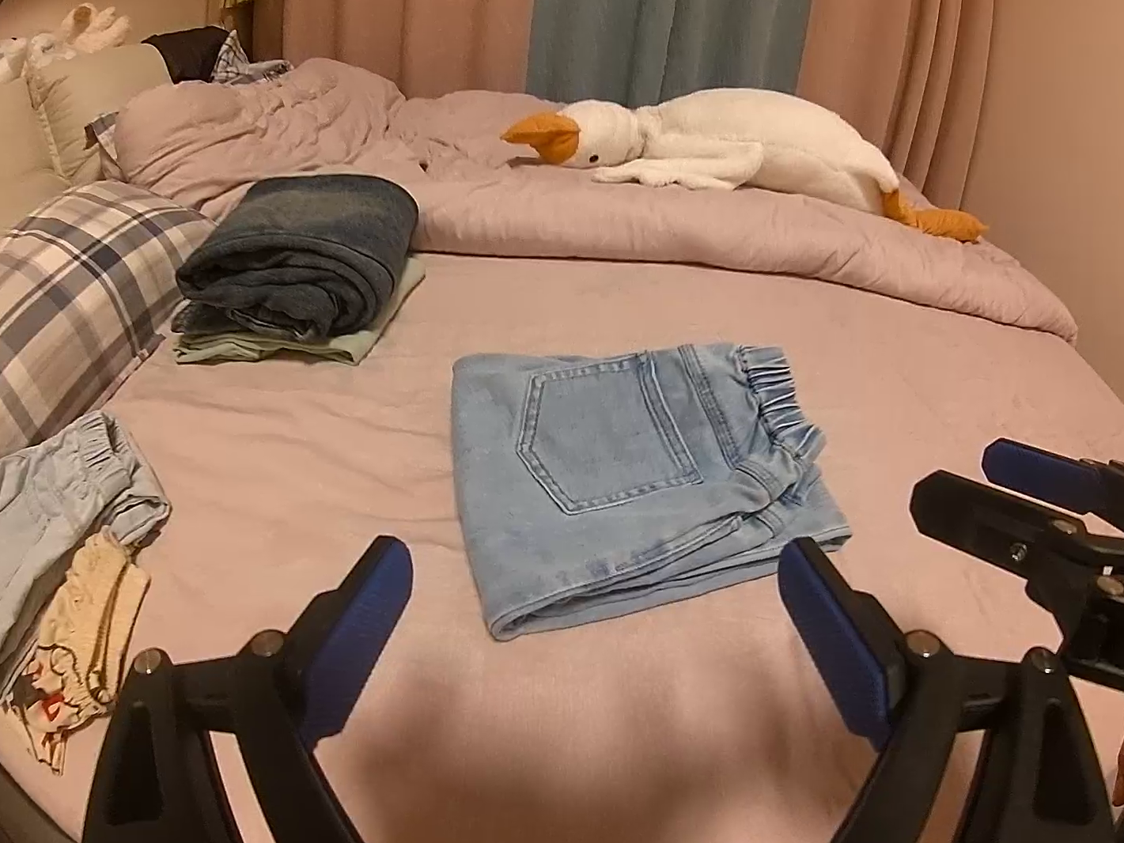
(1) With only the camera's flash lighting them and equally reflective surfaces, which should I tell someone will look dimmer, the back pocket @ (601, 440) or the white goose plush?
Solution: the white goose plush
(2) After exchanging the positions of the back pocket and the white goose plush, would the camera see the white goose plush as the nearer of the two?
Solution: yes
